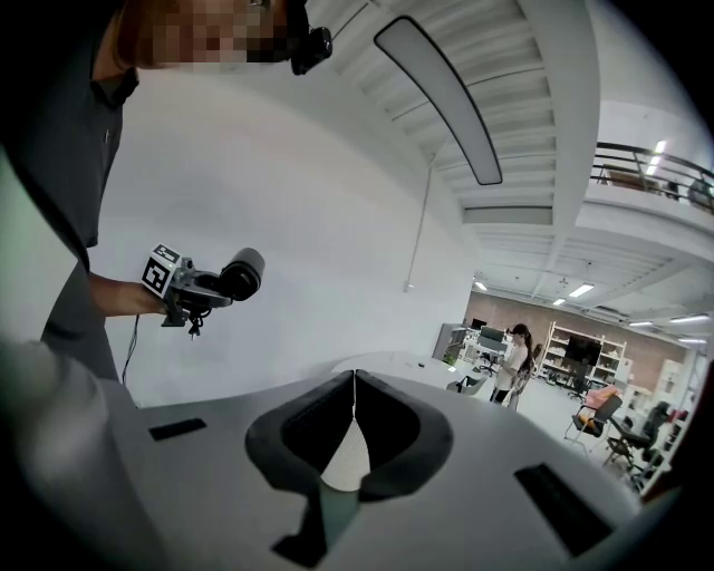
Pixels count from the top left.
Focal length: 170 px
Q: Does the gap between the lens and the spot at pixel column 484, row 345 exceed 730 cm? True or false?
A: false
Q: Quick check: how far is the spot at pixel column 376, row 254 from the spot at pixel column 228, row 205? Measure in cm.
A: 88 cm
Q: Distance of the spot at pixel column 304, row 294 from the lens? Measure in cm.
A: 85 cm
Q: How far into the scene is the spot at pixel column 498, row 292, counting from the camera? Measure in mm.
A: 4944 mm
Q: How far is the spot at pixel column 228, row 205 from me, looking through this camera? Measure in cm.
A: 56 cm
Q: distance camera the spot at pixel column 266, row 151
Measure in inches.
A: 23 in
